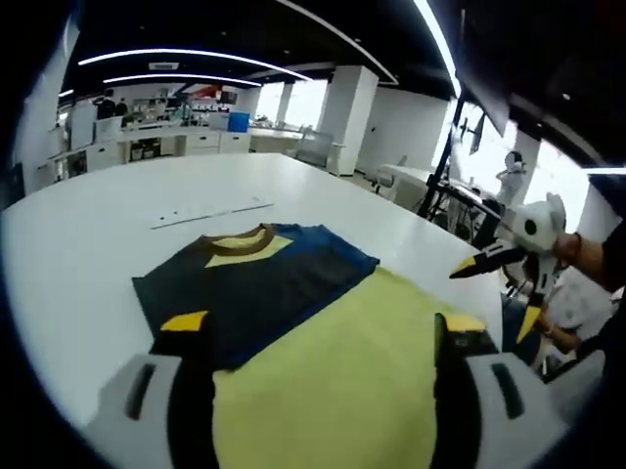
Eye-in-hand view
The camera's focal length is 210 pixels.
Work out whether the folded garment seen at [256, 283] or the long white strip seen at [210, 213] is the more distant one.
The long white strip.
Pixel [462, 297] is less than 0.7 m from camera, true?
Yep.
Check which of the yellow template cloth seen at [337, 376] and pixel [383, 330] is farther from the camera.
Pixel [383, 330].
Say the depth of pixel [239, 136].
Approximately 2.13 m.
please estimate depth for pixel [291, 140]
Approximately 2.91 m.
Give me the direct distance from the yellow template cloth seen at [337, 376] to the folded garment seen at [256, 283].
Approximately 0.15 m.
